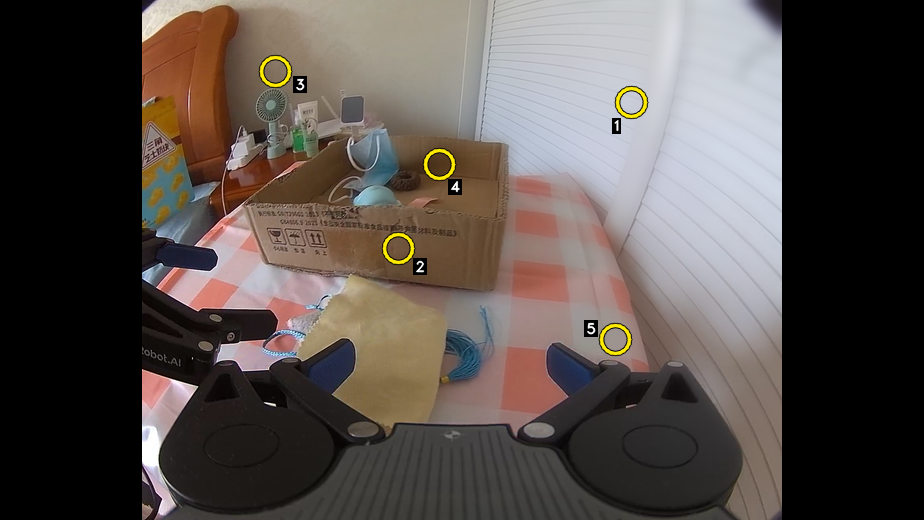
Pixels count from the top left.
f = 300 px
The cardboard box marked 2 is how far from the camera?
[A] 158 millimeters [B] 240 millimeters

B

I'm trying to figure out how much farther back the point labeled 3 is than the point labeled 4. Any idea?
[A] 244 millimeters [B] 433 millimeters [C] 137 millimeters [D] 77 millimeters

A

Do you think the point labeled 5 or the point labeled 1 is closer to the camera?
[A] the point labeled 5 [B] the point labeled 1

A

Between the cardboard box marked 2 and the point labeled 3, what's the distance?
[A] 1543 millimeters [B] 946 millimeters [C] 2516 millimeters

B

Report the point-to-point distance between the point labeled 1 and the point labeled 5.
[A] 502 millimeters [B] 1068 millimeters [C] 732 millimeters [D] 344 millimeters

D

